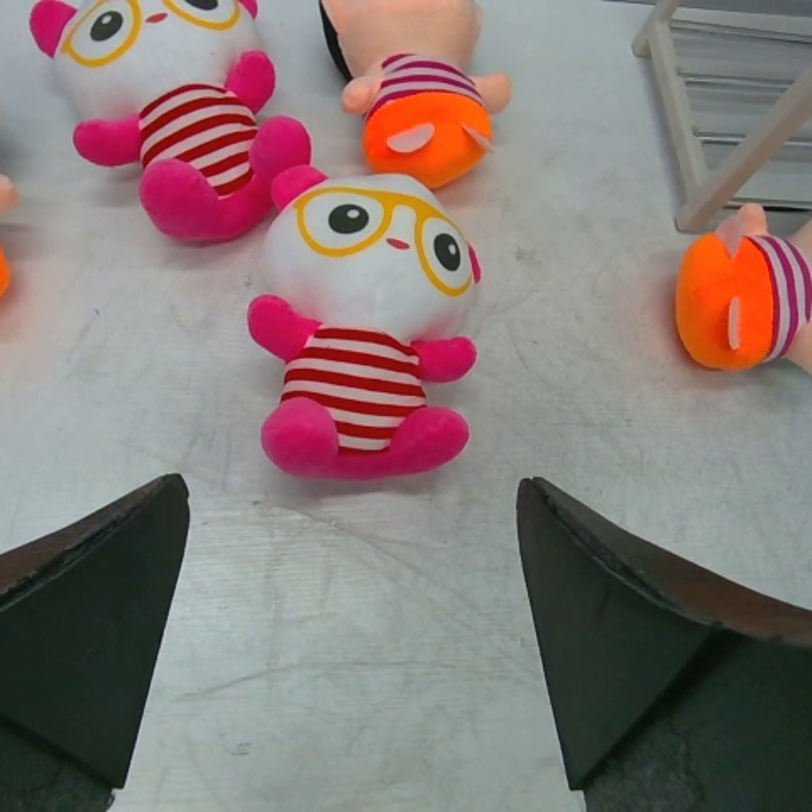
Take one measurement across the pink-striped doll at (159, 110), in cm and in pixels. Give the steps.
Actual size ~ 13.3 cm
Endpoints: (74, 143), (273, 67)
Size in the image = sqrt((273 - 74)**2 + (143 - 67)**2) = 213 px
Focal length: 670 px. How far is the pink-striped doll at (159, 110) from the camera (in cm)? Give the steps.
Depth = focal length * actual size / size in the image = 670 * 13.3 / 213 = 41.8 cm
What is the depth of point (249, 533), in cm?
38.1
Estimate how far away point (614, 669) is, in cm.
8.8
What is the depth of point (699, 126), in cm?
52.6
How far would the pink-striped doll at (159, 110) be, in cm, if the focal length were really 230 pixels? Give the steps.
Depth = focal length * actual size / size in the image = 230 * 13.3 / 213 = 14.4 cm
